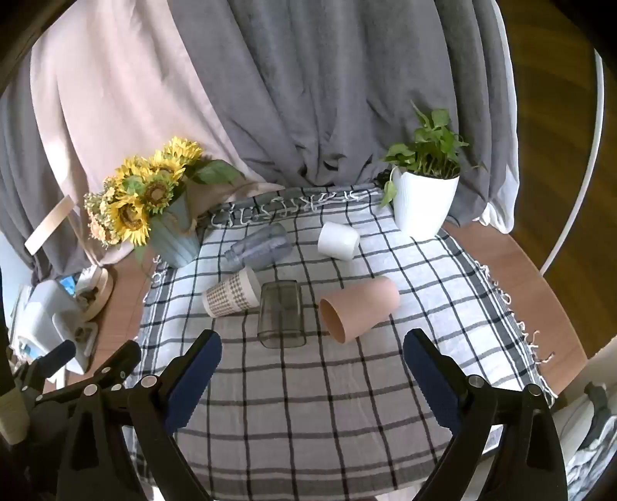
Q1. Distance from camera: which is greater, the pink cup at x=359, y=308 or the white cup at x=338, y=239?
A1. It's the white cup.

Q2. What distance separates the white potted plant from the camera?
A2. Approximately 388 mm.

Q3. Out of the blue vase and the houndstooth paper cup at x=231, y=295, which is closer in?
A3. the houndstooth paper cup

